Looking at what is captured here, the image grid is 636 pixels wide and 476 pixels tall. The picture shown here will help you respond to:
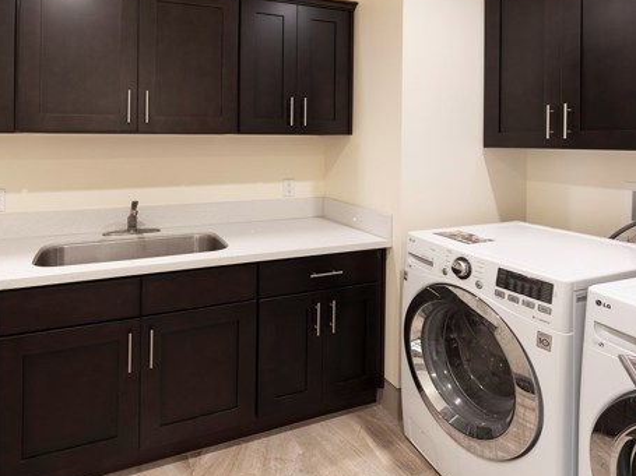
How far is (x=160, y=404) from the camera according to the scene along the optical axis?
216cm

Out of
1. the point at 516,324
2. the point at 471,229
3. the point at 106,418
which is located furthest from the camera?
the point at 471,229

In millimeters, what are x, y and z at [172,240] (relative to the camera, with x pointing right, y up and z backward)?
(-760, -16, -2726)

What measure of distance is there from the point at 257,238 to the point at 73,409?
3.69 feet

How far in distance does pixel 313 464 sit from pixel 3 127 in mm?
1934

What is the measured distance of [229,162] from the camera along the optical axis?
119 inches

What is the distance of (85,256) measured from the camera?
2.52m

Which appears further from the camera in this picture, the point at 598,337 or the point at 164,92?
the point at 164,92

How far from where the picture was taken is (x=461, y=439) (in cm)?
200

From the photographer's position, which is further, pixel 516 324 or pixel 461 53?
pixel 461 53

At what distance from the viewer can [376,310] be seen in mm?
2648

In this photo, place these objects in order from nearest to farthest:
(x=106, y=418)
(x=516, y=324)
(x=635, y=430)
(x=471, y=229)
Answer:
(x=635, y=430)
(x=516, y=324)
(x=106, y=418)
(x=471, y=229)

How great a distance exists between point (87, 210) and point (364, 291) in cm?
146

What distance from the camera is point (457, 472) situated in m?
2.04

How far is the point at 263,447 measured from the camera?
238 cm

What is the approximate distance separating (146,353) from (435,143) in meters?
1.65

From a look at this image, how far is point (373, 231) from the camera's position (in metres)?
2.72

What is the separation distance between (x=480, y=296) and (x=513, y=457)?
55 centimetres

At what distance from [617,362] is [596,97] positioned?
46.0 inches

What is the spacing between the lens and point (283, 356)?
7.95 ft

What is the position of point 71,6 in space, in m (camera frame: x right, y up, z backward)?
(-1.05, 0.99, -2.24)

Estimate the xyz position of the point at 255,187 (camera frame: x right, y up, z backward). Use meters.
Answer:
(-0.37, 0.30, -3.10)

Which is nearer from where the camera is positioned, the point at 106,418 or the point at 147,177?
the point at 106,418
